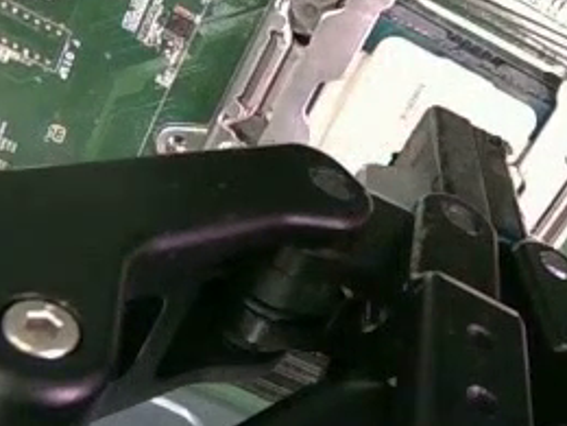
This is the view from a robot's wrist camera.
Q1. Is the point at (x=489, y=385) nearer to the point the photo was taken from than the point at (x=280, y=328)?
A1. Yes.

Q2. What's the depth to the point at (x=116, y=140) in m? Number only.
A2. 0.207

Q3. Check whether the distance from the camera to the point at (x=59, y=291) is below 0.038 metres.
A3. No.

